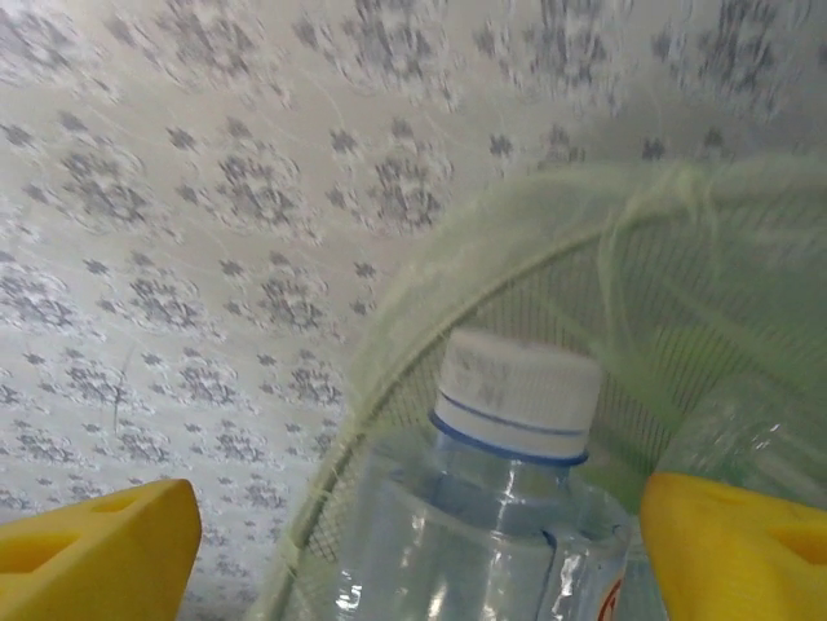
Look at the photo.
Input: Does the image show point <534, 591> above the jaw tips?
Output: No.
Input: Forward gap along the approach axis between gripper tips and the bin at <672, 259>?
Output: 10.2 cm.
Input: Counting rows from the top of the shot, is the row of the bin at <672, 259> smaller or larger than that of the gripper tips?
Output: Smaller.
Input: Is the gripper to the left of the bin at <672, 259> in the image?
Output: Yes.
